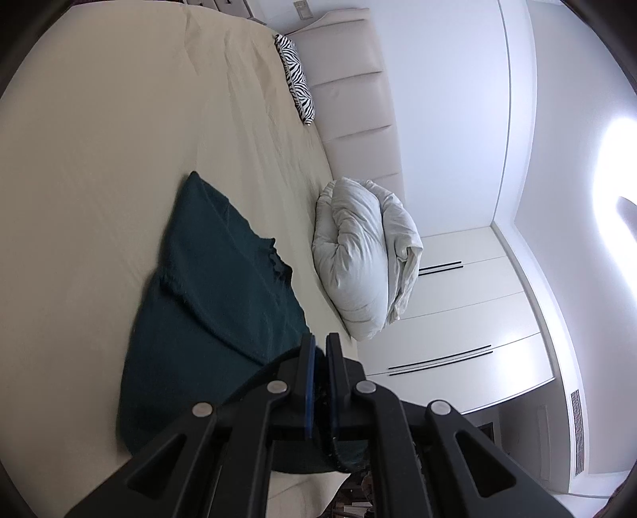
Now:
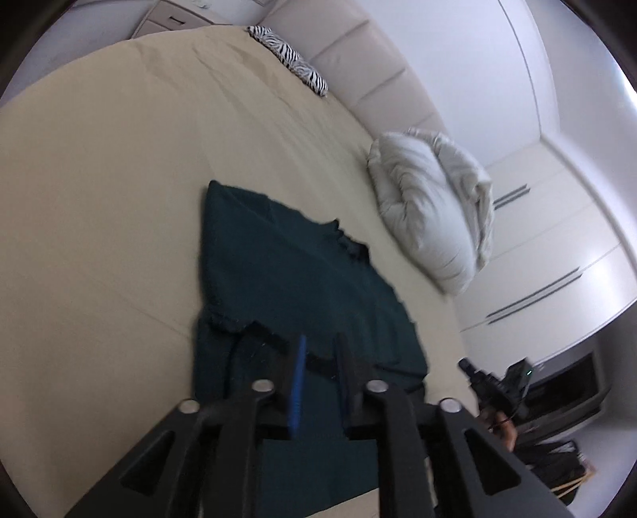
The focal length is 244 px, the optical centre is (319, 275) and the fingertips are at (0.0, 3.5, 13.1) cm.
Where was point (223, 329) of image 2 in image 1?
[170, 288]
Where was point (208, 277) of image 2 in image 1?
[168, 246]
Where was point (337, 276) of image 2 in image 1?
[261, 284]
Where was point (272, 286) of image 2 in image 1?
[211, 272]
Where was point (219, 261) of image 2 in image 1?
[179, 237]
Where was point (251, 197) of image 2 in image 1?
[217, 196]
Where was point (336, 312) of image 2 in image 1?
[252, 312]
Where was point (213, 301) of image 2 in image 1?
[168, 265]
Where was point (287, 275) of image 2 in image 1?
[225, 268]
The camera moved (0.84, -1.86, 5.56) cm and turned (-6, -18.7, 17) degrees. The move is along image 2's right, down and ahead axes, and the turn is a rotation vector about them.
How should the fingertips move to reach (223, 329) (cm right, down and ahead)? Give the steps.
Same point in image 1: (170, 288)
Lens distortion: too large to triangulate
Depth ≈ 16.2 cm
Right of the camera ≈ -6.8 cm
Down from the camera ≈ 3.9 cm
Offset = (right, down, depth) - fingertips = (-6.8, 3.9, 16.2) - (0.0, 3.5, 13.1) = (-6.8, 0.4, 3.1) cm
If I closed now, would that point be between the fingertips? no
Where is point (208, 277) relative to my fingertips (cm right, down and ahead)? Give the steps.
Same point in image 1: (168, 246)
Lens distortion: too large to triangulate
Depth ≈ 16.8 cm
Right of the camera ≈ -8.2 cm
Down from the camera ≈ 0.2 cm
Offset = (right, down, depth) - fingertips = (-8.2, 0.2, 16.8) - (0.0, 3.5, 13.1) = (-8.2, -3.3, 3.7) cm
If I closed now, would that point be between the fingertips? no
